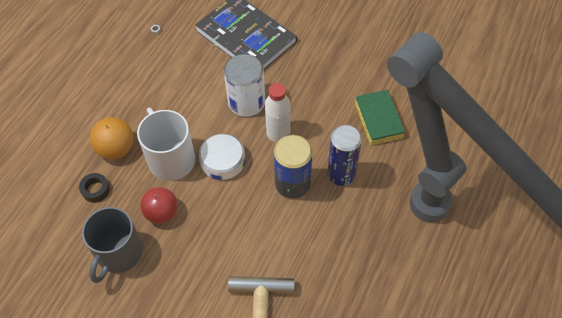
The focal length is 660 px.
Is the distance from the camera to the mug at pixel <109, 237> greater than the distance to the book at pixel <246, 32>?
1. No 2. Yes
Answer: 1
How far away does the point at <507, 178> sit from the point where this was shot?
1. 173 cm 2. 123 cm
Answer: 2
How far off is the hammer at pixel <261, 290> from the can at pixel <244, 85>?
1. 68 cm 2. 11 cm 3. 37 cm 4. 20 cm
Answer: 3
At what distance from the camera does the hammer at pixel <261, 290> appear?
1. 110 cm 2. 29 cm 3. 71 cm 4. 45 cm
Answer: 1
what is distance between the point at <172, 52> and the mug at pixel <109, 237>
1. 75 cm 2. 43 cm
Answer: 2
How far into the scene is the point at <380, 59>, counting from the camera?
1. 208 cm 2. 138 cm
Answer: 2
Please tell me the depth of the point at <172, 52> as seen from the camera.
1. 75 cm 2. 41 cm 3. 139 cm
Answer: 3
